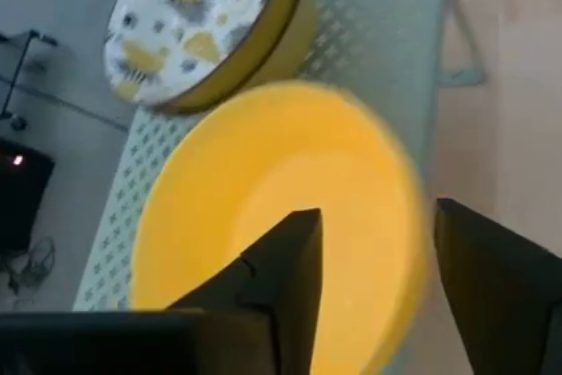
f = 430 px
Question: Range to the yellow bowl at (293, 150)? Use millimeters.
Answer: Approximately 199 millimeters

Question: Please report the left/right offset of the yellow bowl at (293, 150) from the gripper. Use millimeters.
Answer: Left: 29 millimeters

